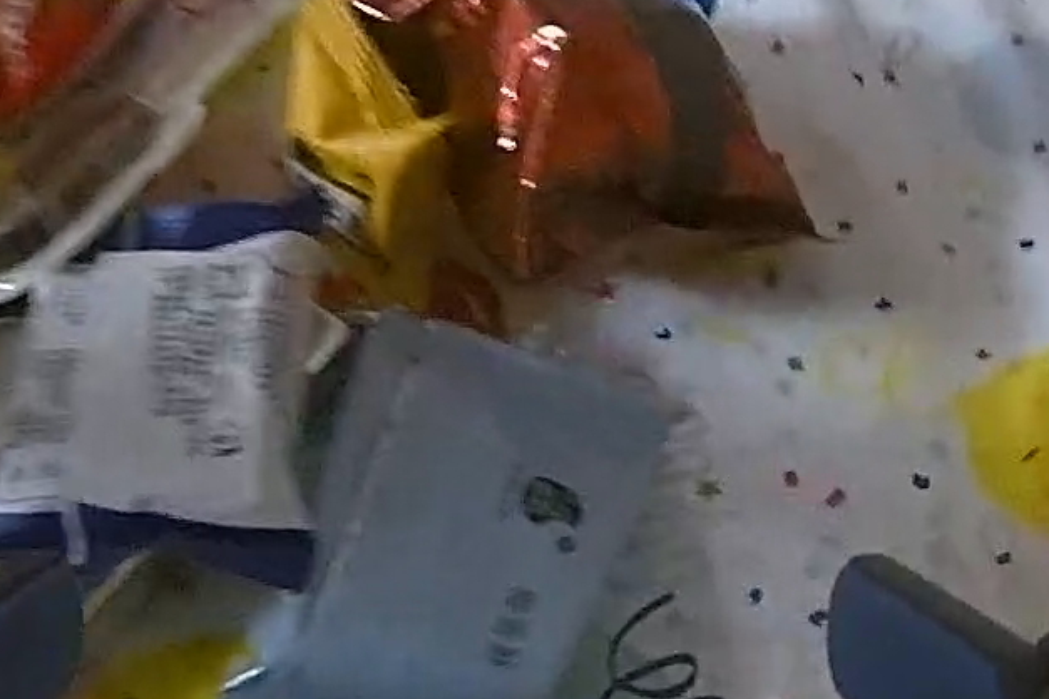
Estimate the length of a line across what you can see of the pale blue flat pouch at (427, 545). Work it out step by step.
Real span ≈ 5.1 cm
Edges: (318, 514), (599, 595)
Apparent span = √((599 - 318)² + (595 - 514)²) = 292 px
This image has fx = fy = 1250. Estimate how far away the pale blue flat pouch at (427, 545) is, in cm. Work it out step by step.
Depth = focal length · real span / apparent span = 1250 · 5.1 / 292 = 21.8 cm
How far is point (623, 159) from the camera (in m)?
0.222
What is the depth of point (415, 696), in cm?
19.9
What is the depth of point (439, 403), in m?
0.232
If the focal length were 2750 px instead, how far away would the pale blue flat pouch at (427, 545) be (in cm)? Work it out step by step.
Depth = focal length · real span / apparent span = 2750 · 5.1 / 292 = 48.0 cm
